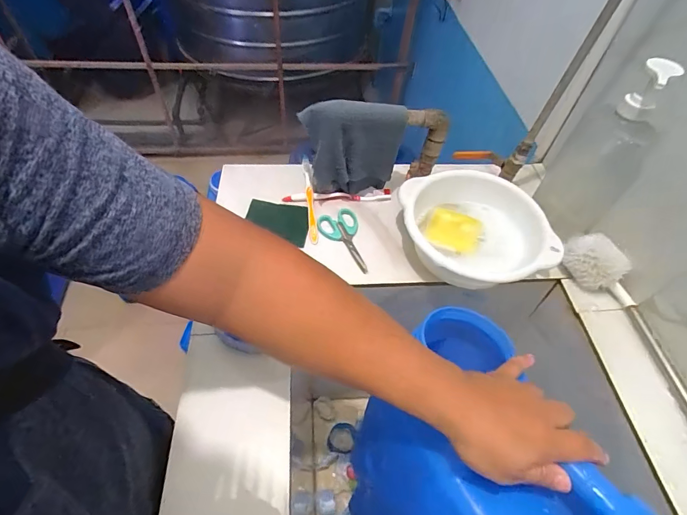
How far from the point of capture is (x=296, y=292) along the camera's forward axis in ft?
1.01

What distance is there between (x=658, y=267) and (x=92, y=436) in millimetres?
680

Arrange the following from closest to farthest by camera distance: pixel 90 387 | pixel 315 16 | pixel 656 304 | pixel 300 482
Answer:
pixel 90 387
pixel 656 304
pixel 300 482
pixel 315 16

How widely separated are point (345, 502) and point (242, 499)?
0.41 m

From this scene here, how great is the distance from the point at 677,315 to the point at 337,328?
0.47 m

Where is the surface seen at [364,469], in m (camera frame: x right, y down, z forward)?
(0.030, 0.298, 0.552)

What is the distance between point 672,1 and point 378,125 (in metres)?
0.40

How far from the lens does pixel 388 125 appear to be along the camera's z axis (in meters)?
0.53

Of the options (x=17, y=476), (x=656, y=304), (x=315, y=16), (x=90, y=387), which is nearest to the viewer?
(x=17, y=476)

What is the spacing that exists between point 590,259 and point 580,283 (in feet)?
0.14

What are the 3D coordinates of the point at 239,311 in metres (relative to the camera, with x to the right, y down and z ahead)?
(-0.082, 0.041, 0.301)

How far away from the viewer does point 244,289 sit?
29.6 cm

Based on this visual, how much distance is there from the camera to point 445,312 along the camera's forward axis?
0.50 meters

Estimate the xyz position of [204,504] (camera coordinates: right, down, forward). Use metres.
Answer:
(-0.143, 0.254, 0.408)

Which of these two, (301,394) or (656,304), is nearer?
(656,304)

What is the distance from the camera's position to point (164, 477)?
41.2 centimetres

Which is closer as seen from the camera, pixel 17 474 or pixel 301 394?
pixel 17 474

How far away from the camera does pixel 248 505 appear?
414 millimetres

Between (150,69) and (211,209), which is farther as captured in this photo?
(150,69)

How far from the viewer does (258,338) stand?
1.042 feet

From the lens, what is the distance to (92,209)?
22.0cm

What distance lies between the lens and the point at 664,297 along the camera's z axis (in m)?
0.51

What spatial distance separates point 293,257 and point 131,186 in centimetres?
12.9
